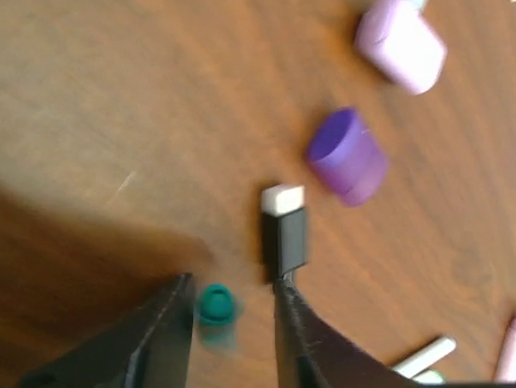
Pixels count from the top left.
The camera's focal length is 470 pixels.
Projected onto the approach axis, the distance from the fingertips to the pink highlighter at (396, 39) comes to 8 cm.
Projected onto the approach axis, the distance from the fingertips to the slim white pen at (417, 363) comes to 3 cm.
